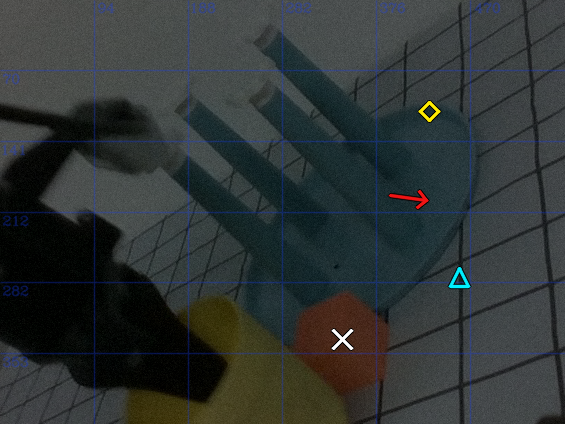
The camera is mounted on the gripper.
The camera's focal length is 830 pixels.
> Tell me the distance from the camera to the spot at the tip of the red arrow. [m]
0.441
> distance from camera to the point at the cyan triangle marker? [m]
0.391
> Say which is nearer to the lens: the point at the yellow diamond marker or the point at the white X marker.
point at the white X marker
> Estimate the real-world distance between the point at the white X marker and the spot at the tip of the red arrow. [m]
0.104
